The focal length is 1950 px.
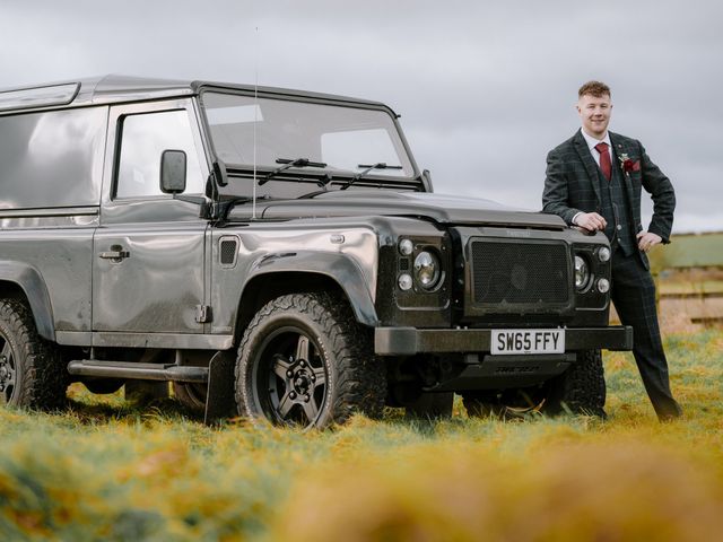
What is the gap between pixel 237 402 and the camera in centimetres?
1018

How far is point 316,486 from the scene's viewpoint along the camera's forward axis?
5.15m

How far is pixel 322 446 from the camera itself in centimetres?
787

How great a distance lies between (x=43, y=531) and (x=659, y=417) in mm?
7229

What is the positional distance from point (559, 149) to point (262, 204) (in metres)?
2.24

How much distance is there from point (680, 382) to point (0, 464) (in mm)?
10242

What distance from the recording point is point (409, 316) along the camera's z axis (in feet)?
31.2

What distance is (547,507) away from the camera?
4.71m

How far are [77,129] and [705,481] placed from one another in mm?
8136

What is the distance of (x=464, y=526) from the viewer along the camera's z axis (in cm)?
456

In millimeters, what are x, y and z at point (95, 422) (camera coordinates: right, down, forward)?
(-1601, 914, 11706)

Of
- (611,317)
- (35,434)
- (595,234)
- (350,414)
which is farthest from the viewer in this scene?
(611,317)

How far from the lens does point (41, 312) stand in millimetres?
12185

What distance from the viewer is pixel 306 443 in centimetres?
800

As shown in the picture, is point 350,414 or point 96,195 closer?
point 350,414

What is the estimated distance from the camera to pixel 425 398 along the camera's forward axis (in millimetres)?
11394

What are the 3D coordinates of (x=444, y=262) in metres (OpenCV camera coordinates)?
(0.42, -0.04, 9.73)

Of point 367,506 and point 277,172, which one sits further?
point 277,172

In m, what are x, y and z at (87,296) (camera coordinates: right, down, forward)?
(-1.66, 0.15, 11.80)

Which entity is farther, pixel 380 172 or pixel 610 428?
pixel 380 172

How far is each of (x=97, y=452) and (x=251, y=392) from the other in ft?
13.0

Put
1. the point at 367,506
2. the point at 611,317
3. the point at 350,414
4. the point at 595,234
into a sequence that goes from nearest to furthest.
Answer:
the point at 367,506
the point at 350,414
the point at 595,234
the point at 611,317

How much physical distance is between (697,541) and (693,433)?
5.38m
